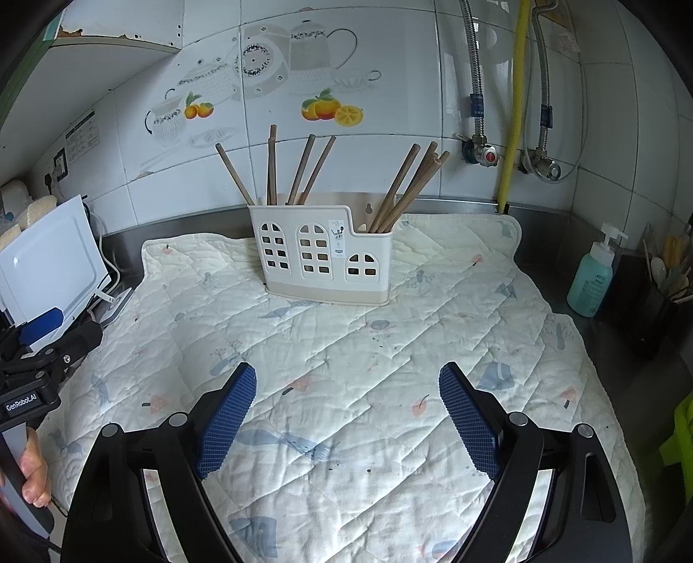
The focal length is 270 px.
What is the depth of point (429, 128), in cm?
36.5
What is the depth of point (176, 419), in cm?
6.8
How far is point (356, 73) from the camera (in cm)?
31.6
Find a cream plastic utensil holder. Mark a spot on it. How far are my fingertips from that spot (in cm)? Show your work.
Where the fingertips would meet: pixel (347, 368), depth: about 12.9 cm
Cream plastic utensil holder: pixel (314, 257), depth: about 34.7 cm
Ahead = object depth - fingertip depth = 34.7 - 12.9 = 21.8 cm
Right of the fingertips: about -4.2 cm
Down from the fingertips: about -8.6 cm
Straight-line distance = sqrt(ahead^2 + right^2 + down^2) = sqrt(21.8^2 + (-4.2)^2 + (-8.6)^2) = 23.8 cm
